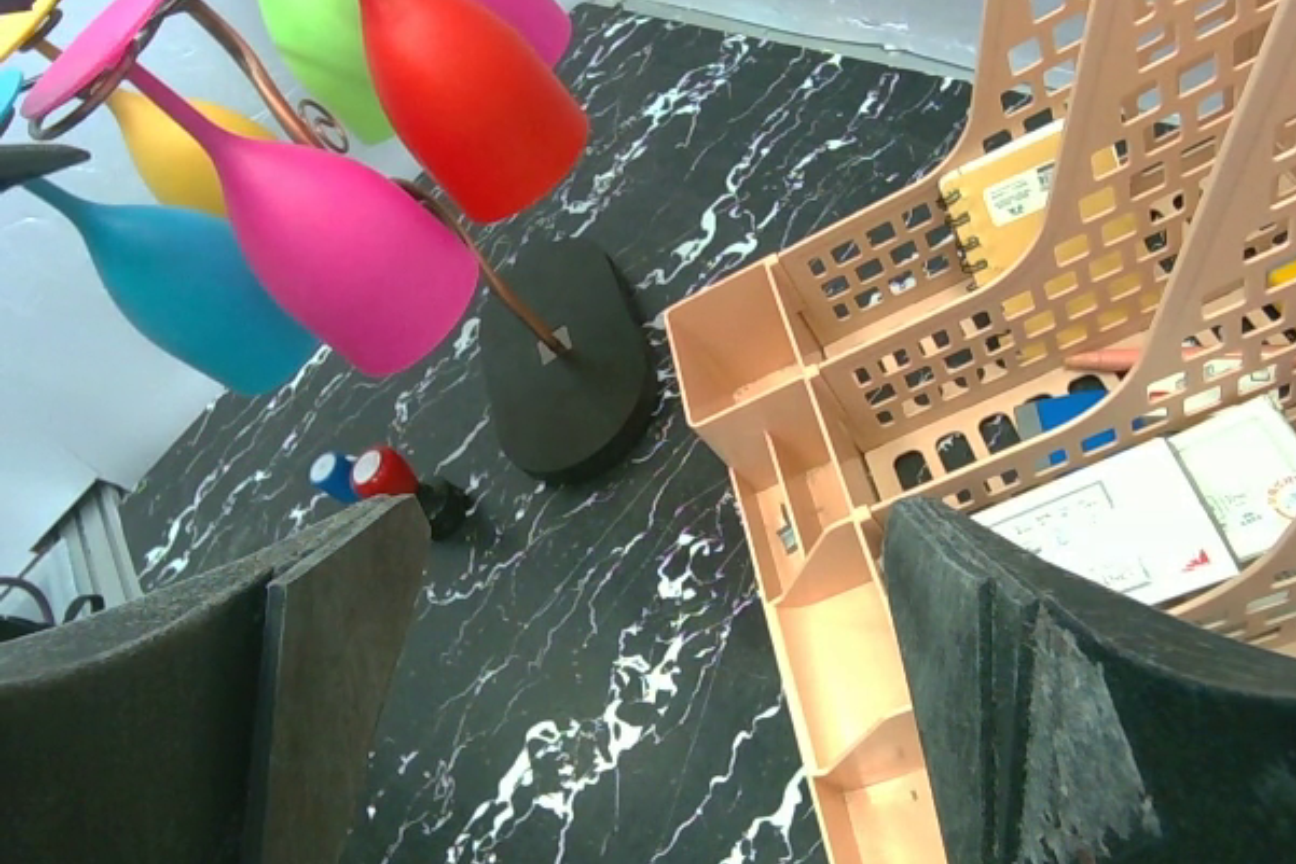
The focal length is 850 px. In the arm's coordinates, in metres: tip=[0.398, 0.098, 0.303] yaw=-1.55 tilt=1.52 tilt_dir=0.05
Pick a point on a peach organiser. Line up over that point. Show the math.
Peach organiser: at (820, 602)
Going straight down, the gripper lands at: (969, 806)
Gap right in the image ≈ -0.047 m
Gap up in the image ≈ 0.092 m
Image right, in the arm's axes = (cos(yaw), sin(yaw)) = (cos(-1.55), sin(-1.55)) = (0.021, -1.000)
Image up, in the arm's axes = (-sin(yaw), cos(yaw)) = (1.000, 0.021)
Move = gap right × image right + gap up × image up = -0.047 × (0.021, -1.000) + 0.092 × (1.000, 0.021) = (0.091, 0.049) m
Goal = tip + move = (0.398, 0.098) + (0.091, 0.049) = (0.489, 0.147) m
Distance to move = √(0.091² + 0.049²) = 0.103 m
Lined up to begin with (within 0.02 m)? 0.103 ≥ 0.02, so no
